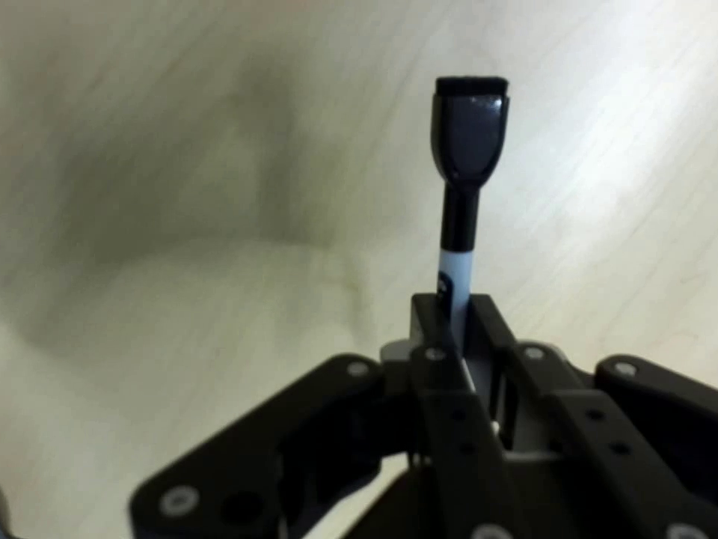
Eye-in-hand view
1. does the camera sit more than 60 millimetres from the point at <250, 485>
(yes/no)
yes
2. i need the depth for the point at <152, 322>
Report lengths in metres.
It's roughly 0.248 metres from the lens.
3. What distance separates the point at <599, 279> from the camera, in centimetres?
Close to 26.1 centimetres.
